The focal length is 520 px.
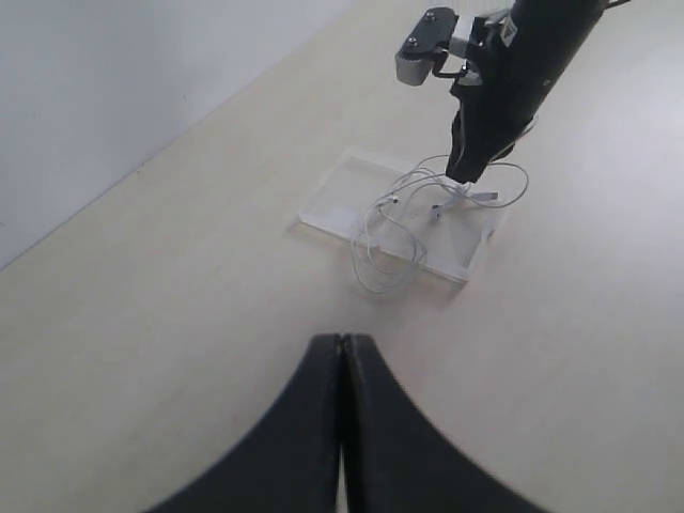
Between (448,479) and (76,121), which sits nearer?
(448,479)

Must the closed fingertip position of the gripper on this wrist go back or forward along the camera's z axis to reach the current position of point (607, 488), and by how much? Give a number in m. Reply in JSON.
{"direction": "forward", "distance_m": 0.241}

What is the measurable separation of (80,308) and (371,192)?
1.052ft

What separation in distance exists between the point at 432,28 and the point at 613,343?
0.288 meters

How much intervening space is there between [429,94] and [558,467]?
1.514 feet

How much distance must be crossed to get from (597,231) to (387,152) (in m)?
0.241

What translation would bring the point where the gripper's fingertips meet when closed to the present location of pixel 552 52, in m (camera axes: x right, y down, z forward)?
(0.132, -0.146, 0.216)

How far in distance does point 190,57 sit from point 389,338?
0.431 m

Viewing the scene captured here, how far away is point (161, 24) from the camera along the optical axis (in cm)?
60.4

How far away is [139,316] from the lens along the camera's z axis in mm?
513

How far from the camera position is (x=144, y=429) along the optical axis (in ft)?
1.434

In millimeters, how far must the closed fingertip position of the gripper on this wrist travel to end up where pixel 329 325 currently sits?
360

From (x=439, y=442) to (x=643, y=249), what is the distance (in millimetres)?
483

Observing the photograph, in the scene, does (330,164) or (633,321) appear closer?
(633,321)

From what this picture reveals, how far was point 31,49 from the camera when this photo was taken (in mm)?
507

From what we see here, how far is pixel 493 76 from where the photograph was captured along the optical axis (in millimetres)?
370

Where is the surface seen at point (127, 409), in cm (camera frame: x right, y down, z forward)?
(-18.0, 15.1, 45.1)

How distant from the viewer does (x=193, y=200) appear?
2.007ft

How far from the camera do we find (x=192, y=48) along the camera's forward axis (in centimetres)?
65.2

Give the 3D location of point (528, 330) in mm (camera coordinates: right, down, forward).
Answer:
(158, 83, 445)

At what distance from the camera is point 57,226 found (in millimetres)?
611

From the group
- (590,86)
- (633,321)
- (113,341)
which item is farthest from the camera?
(590,86)

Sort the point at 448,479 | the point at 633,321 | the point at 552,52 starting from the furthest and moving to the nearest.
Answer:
the point at 633,321
the point at 552,52
the point at 448,479

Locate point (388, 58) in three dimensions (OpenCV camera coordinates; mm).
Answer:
(69, -248, 750)

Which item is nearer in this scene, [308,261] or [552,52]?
[552,52]

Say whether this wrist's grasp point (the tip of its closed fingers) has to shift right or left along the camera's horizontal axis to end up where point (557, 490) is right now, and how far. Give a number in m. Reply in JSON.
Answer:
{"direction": "right", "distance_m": 0.147}

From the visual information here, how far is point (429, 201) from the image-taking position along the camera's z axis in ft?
1.827
